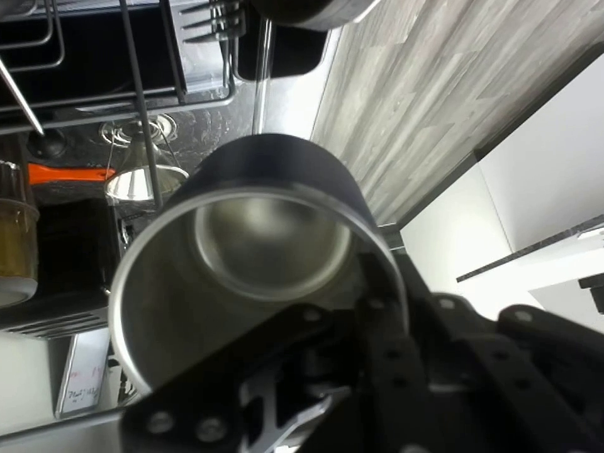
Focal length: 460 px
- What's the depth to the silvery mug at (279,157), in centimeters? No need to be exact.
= 15
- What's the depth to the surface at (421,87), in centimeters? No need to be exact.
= 245
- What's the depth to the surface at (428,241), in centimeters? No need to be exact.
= 432
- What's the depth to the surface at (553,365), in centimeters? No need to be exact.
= 11
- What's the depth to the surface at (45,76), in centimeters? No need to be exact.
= 31
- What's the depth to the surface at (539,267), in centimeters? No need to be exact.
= 305
